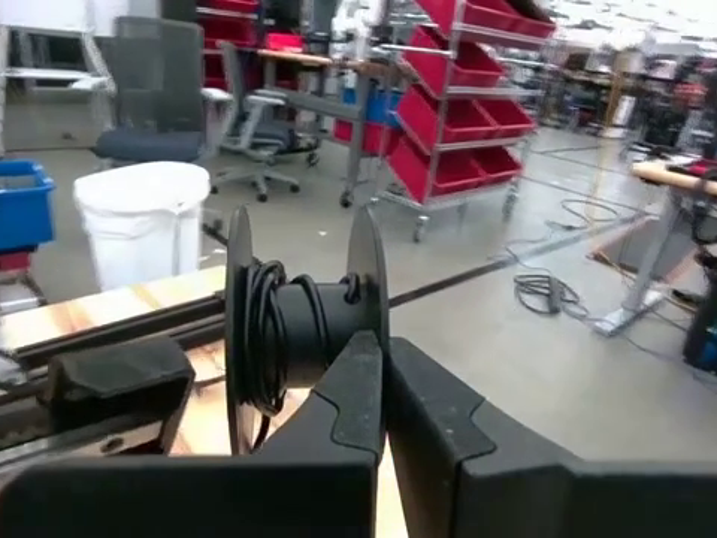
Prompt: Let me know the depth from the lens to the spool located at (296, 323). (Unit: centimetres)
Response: approx. 12 cm

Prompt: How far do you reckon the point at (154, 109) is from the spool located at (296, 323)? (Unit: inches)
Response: approx. 115 in

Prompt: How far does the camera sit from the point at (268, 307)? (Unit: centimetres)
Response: approx. 12 cm

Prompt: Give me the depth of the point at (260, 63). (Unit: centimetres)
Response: approx. 388 cm

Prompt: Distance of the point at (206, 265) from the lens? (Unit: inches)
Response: approx. 99 in

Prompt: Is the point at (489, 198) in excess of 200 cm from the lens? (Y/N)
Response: Y

